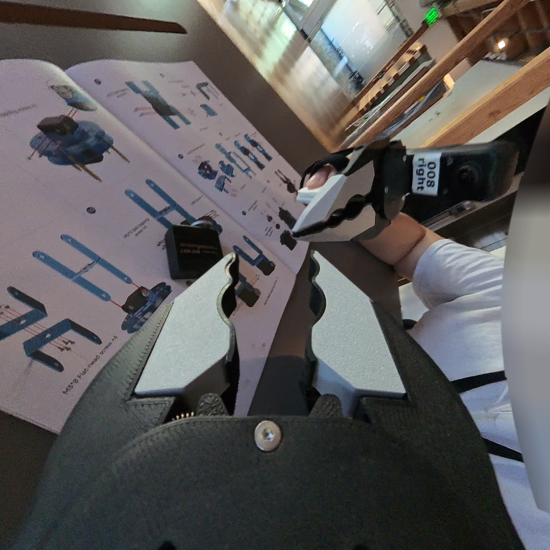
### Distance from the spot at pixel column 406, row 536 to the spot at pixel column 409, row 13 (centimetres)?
Around 803 cm.

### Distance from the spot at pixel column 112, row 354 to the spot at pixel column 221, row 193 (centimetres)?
Around 18 cm.

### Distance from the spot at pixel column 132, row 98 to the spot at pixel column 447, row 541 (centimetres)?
Around 34 cm.

